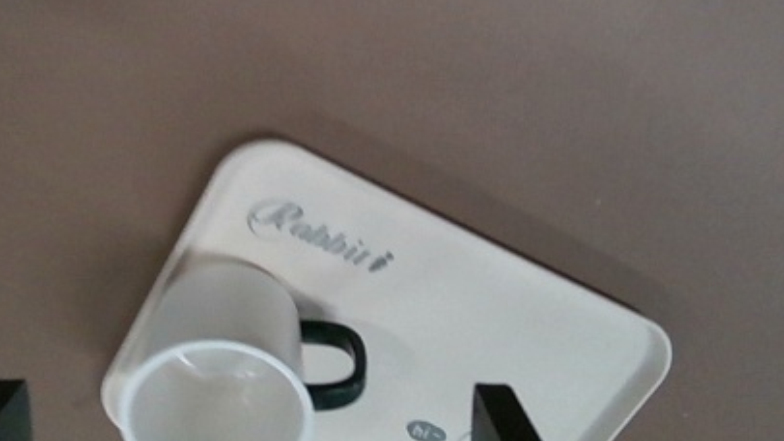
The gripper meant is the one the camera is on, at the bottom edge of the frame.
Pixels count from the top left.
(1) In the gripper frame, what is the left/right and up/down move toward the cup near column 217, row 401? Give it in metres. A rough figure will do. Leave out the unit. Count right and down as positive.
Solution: -0.04, 0.11
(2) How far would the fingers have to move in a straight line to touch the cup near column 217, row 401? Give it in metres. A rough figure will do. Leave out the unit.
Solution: 0.28
